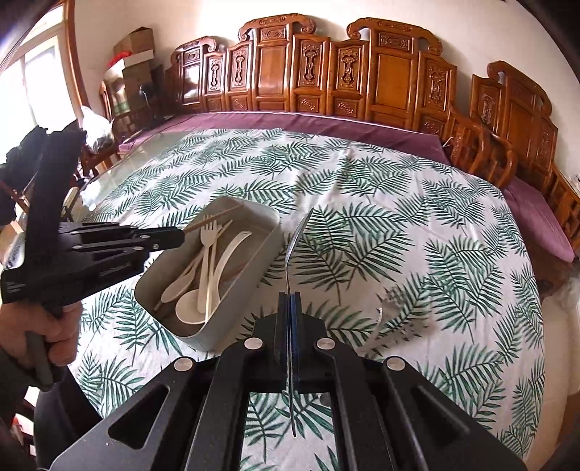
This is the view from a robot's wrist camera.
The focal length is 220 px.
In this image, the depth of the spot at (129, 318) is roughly 10.1 inches.
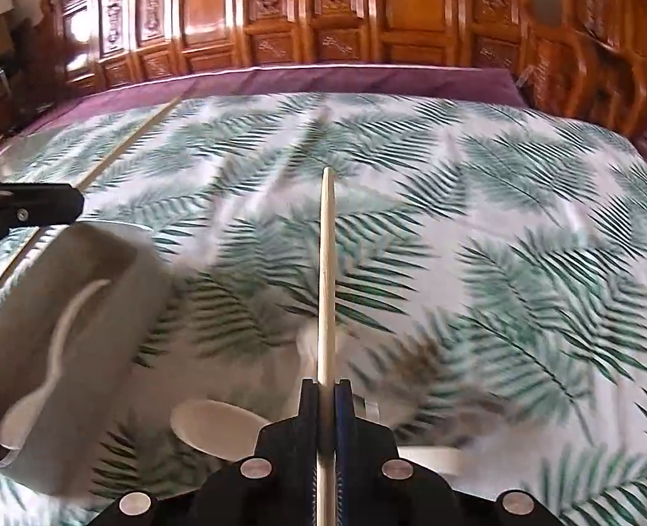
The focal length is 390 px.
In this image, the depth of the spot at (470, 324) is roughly 9.9 inches.
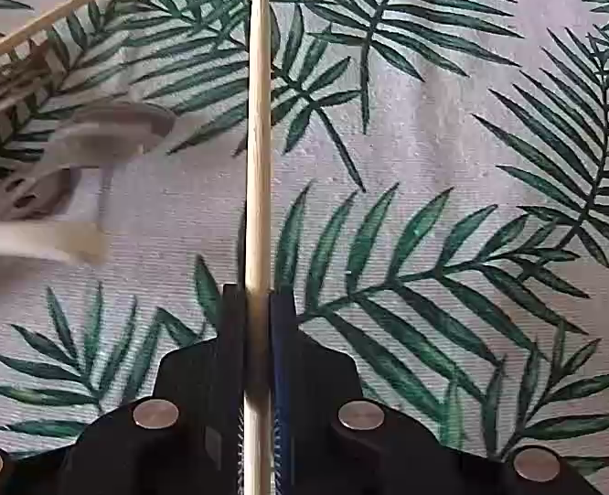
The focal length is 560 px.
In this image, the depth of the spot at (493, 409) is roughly 5.7 inches.
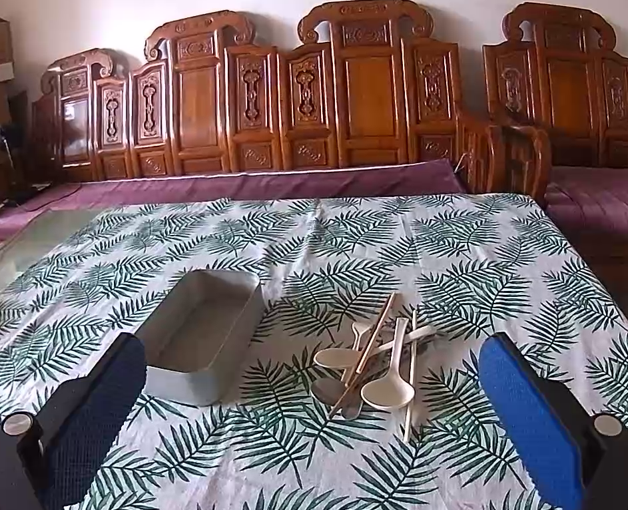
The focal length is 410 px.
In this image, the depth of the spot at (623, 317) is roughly 18.3 inches.
